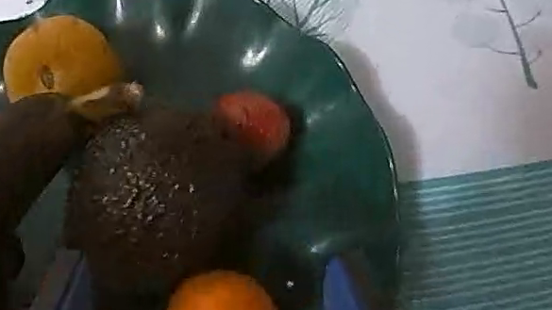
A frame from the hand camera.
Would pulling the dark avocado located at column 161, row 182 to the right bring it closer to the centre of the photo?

Yes.

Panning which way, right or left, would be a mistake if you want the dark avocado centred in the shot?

Right.

